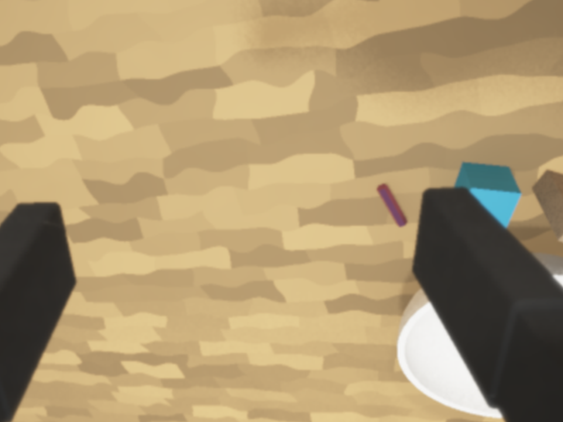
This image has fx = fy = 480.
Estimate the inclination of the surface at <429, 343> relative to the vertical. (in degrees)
43
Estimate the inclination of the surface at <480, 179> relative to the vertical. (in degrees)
0
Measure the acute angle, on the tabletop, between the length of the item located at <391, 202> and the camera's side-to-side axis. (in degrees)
60
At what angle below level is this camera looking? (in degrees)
49
